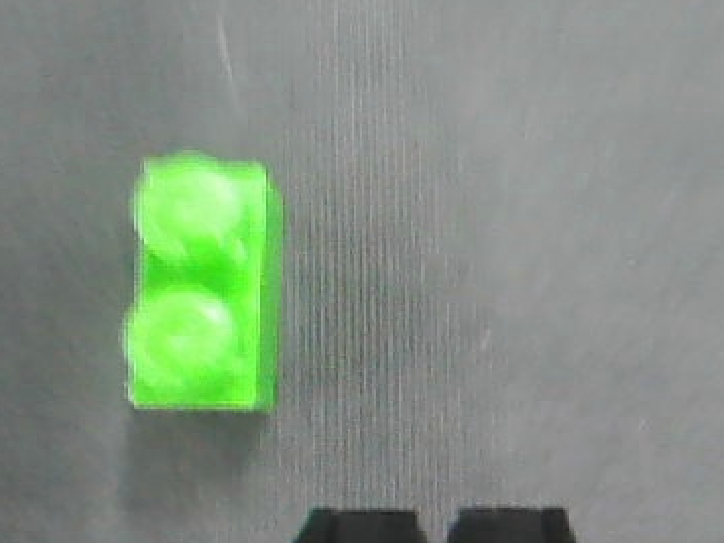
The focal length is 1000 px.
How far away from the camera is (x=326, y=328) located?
29.2cm

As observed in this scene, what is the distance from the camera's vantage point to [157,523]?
28.3 centimetres

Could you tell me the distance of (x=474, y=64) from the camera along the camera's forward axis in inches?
11.80

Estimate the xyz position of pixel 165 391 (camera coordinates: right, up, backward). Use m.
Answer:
(-0.047, -0.029, -0.244)

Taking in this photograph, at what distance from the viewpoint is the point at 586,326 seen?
28.7cm

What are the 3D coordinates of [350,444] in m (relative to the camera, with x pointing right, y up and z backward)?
(-0.003, -0.049, -0.285)

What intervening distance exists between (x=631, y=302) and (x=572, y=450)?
0.046 m

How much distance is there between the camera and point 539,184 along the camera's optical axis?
293mm

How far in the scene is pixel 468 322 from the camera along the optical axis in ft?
0.952

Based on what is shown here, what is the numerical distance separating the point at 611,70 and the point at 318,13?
8.9 centimetres

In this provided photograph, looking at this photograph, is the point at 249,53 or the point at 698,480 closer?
the point at 698,480

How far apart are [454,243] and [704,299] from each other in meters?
0.074

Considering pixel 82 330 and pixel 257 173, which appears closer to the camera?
pixel 257 173

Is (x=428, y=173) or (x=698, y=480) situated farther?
(x=428, y=173)

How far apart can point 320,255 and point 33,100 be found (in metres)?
0.096

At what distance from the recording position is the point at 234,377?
0.252m

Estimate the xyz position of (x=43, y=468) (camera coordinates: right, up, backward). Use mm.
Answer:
(-89, -55, -287)

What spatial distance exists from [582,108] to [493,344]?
7.5 centimetres

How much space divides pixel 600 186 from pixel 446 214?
4.6 centimetres

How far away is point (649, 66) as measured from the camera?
0.967ft

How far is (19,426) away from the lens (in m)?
0.289
